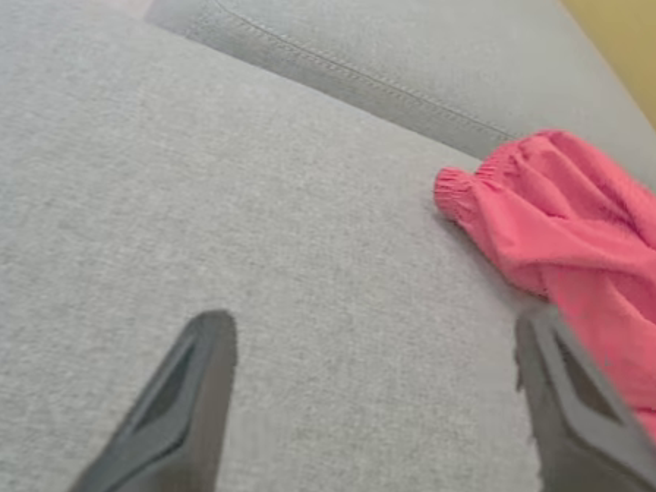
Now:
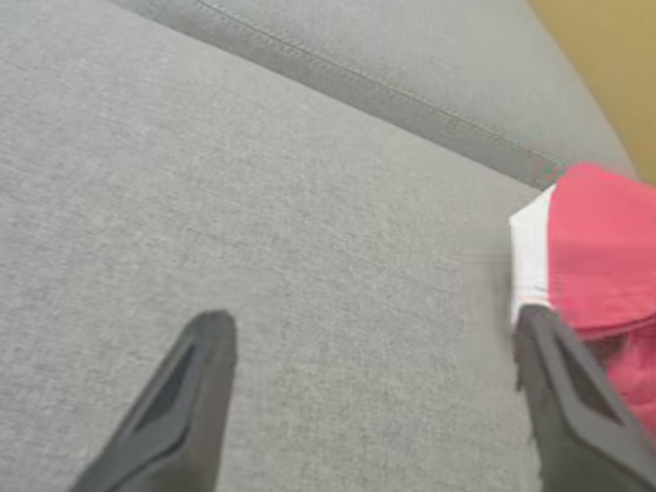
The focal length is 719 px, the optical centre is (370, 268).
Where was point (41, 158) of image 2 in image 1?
[104, 193]
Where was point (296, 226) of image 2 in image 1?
[357, 256]
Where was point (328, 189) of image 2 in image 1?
[386, 216]
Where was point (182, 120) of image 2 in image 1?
[239, 149]
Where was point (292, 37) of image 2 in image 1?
[338, 56]
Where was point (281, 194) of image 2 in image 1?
[340, 223]
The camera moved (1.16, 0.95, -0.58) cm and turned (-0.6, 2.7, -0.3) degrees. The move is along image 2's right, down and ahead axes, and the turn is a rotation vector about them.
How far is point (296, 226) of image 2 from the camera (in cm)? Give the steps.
Match in image 1: (357, 256)
Lens distortion: small
With the camera's turn undone = (357, 256) rotated by (0.6, -2.7, 0.3) degrees = (323, 248)
Parallax in x = 323 − 296 = 27 px
Pixels from centre = 323 − 370 = -47 px
Depth = (focal length × move right − pixels from centre × move ahead) / parallax = (719 × 1.16 − (-47) × (-0.58)) / 27 = (834.04 − 27.26) / 27 = 806.78 / 27 = 29.9 cm
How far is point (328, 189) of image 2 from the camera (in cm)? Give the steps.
Match in image 1: (386, 216)
Lens distortion: small
With the camera's turn undone = (386, 216) rotated by (0.6, -2.7, 0.3) degrees = (352, 208)
Parallax in x = 352 − 328 = 24 px
Pixels from centre = 352 − 370 = -18 px
Depth = (focal length × move right − pixels from centre × move ahead) / parallax = (719 × 1.16 − (-18) × (-0.58)) / 24 = (834.04 − 10.44) / 24 = 823.6 / 24 = 34.3 cm
